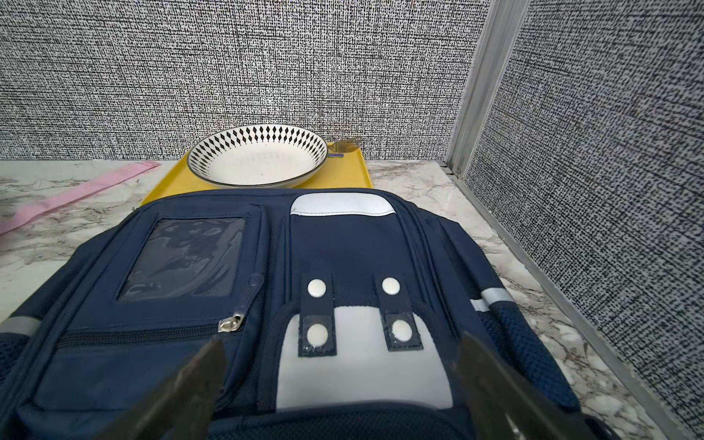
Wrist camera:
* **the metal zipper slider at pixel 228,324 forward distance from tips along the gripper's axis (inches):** 2.1
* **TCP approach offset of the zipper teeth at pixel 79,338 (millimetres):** 44
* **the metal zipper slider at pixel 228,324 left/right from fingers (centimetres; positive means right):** -7.8
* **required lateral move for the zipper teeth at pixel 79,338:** left
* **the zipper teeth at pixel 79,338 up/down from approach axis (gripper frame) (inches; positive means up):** -1.9
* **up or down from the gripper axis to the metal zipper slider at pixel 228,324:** down
